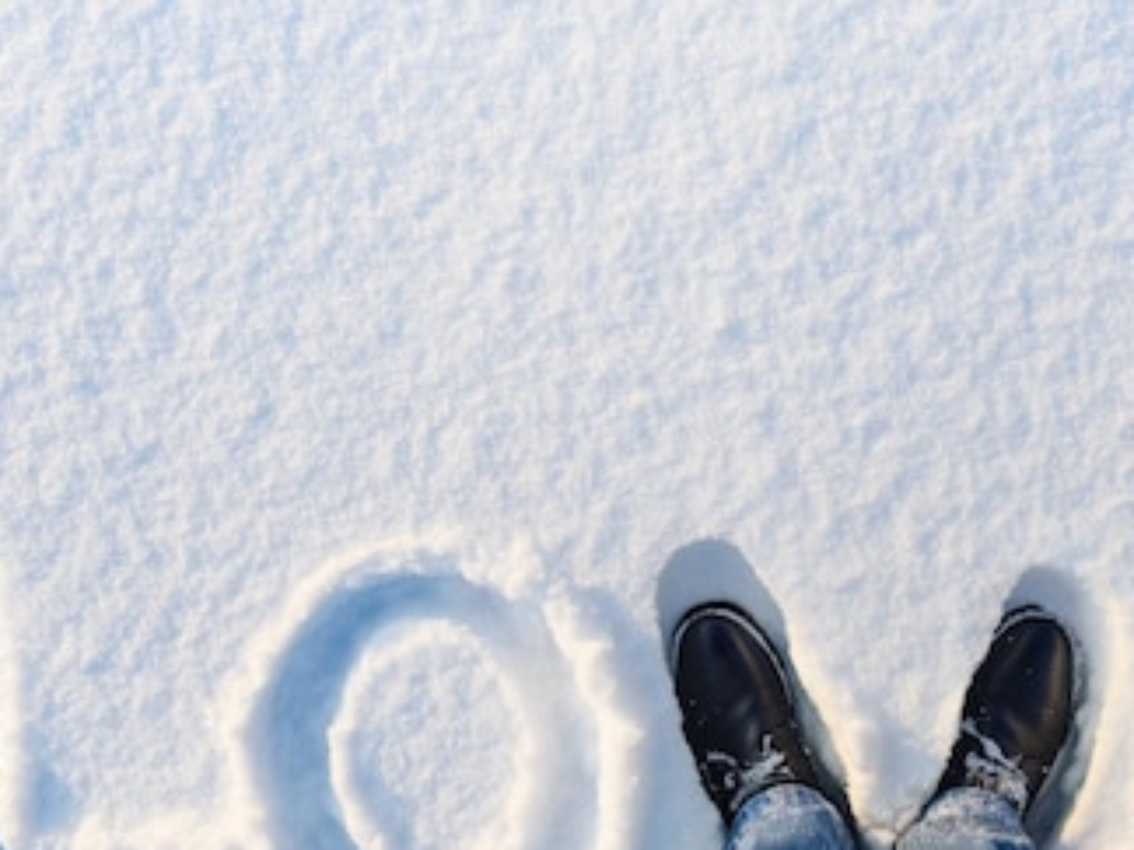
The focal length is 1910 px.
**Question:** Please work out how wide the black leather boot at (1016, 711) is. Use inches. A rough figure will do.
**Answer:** Approx. 4 inches

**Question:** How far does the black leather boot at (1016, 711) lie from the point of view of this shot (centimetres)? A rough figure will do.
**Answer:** Approx. 190 centimetres

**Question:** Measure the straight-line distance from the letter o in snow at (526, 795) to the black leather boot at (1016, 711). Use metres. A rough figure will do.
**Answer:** Approx. 0.50 metres

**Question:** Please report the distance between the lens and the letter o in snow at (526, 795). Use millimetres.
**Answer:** Approx. 1910 millimetres

